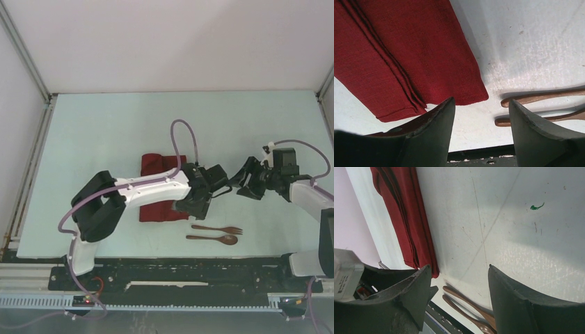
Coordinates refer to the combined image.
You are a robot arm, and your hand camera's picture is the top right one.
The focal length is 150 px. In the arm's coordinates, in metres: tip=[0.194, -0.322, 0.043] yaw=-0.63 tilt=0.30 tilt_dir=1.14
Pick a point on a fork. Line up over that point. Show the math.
Fork: pixel (578, 92)
Where the gripper would land: (481, 88)
Error right in the picture ≈ 0.106 m
Error up in the picture ≈ -0.002 m
Picture right, in the arm's axes = (cos(yaw), sin(yaw)) = (cos(-0.63), sin(-0.63)) = (0.808, -0.589)
Picture up, in the arm's axes = (-sin(yaw), cos(yaw)) = (0.589, 0.808)
Move = error right · picture right + error up · picture up = 0.106 · (0.808, -0.589) + (-0.002) · (0.589, 0.808) = (0.084, -0.064) m
Goal = tip + move = (0.194, -0.322) + (0.084, -0.064) = (0.278, -0.386) m
Length of the move = √(0.084² + (-0.064)²) = 0.106 m
Lined up already (within 0.02 m)? 0.106 ≥ 0.02, so no
